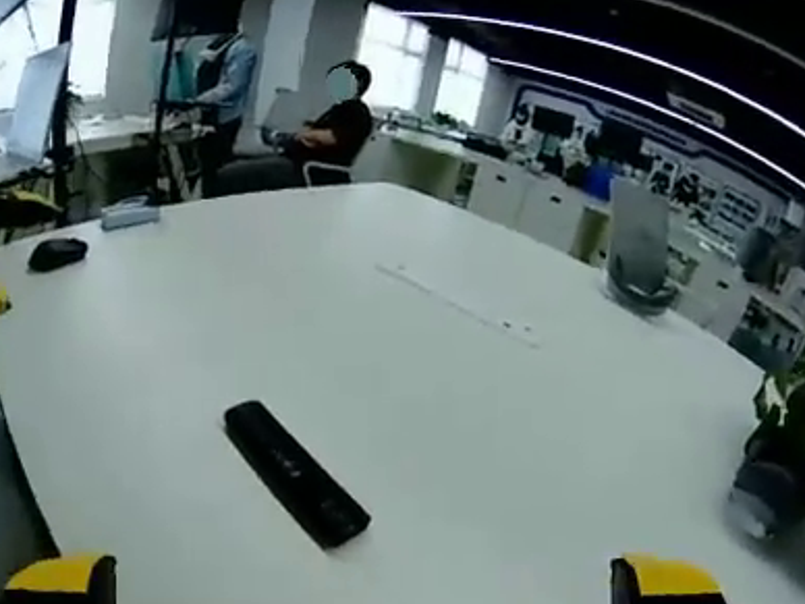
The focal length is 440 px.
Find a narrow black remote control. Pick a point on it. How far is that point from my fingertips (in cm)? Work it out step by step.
Where the fingertips would meet: at (399, 545), depth ≈ 12.8 cm
Narrow black remote control: at (291, 474), depth ≈ 31.8 cm
Ahead = object depth - fingertip depth = 31.8 - 12.8 = 19.0 cm
Right of the fingertips ≈ -6.5 cm
Down from the fingertips ≈ 2.5 cm
Total distance = √(ahead² + right² + down²) = √(19.0² + (-6.5)² + 2.5²) = 20.2 cm
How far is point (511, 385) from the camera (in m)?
0.489
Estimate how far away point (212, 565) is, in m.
0.255
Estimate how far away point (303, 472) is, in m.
0.322
